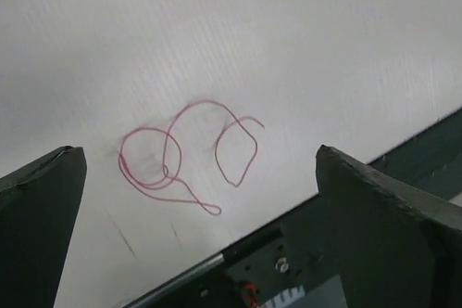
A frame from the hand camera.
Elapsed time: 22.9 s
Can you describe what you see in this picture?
A thin red string or wire lies in loose loops on a pale, shiny surface between two dark gripper fingers, with a dark edge and some hardware along the lower right.
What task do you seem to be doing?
Possibly picking up or arranging a thin red string.
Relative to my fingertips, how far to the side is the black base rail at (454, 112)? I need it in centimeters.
29.0 cm to the right
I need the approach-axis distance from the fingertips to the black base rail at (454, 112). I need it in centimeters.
about 19.7 cm
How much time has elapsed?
22.9 seconds have elapsed.
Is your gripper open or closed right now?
Your gripper is open.
